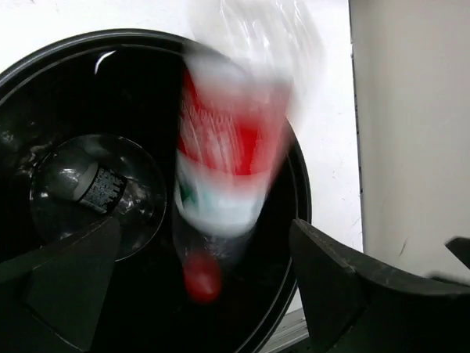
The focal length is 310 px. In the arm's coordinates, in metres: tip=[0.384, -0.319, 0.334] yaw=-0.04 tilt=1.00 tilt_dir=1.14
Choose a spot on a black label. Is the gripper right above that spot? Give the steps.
Black label: pixel (95, 186)
Going straight down, the gripper lands at: (103, 205)
Offset right in the picture ≈ -0.010 m
Offset up in the picture ≈ 0.023 m
Picture right, in the arm's axes = (cos(yaw), sin(yaw)) = (cos(-0.04), sin(-0.04)) = (0.999, -0.040)
Picture up, in the arm's axes = (-sin(yaw), cos(yaw)) = (0.040, 0.999)
Move = offset right * picture right + offset up * picture up = -0.010 * (0.999, -0.040) + 0.023 * (0.040, 0.999) = (-0.009, 0.023) m
Goal = tip + move = (0.384, -0.319) + (-0.009, 0.023) = (0.375, -0.296) m
Length of the move = sqrt((-0.009)^2 + 0.023^2) = 0.025 m
Lined up (within 0.02 m)? 0.025 >= 0.02, so no
